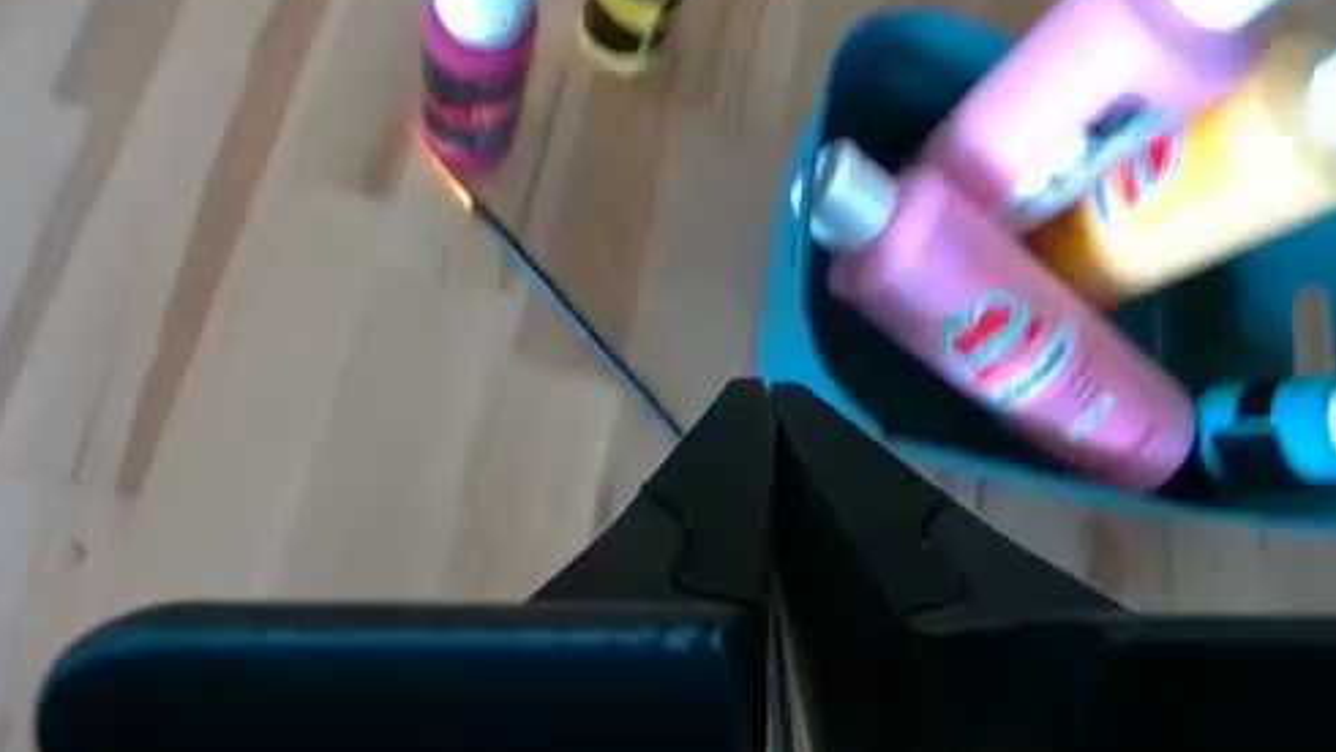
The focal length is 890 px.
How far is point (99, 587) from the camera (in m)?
0.248
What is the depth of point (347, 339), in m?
0.287
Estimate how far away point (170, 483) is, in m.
0.261
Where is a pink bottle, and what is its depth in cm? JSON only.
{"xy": [1132, 55], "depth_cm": 23.2}
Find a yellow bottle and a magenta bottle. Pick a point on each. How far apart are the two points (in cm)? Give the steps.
Yellow bottle: pixel (1285, 156), depth: about 23.4 cm
Magenta bottle: pixel (478, 28), depth: about 24.0 cm
Offset in the image plane: about 22.0 cm
Depth offset = 24.0 - 23.4 = 0.6 cm
Distance = sqrt(offset in the image plane^2 + depth offset^2) = sqrt(22.0^2 + 0.6^2) = 22.0 cm
